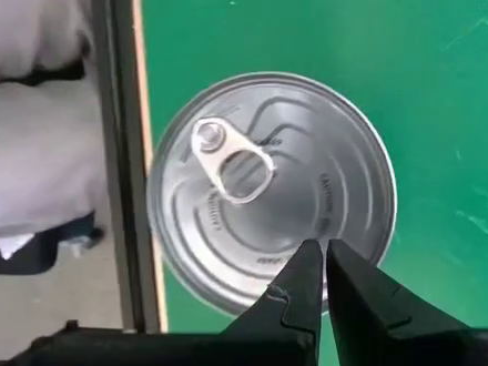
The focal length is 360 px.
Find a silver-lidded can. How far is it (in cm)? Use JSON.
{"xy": [271, 175], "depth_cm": 13.1}
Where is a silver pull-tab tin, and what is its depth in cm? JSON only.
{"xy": [220, 142], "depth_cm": 13.1}
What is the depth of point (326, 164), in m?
0.13
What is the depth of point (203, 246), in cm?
13.9
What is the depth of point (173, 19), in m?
0.16
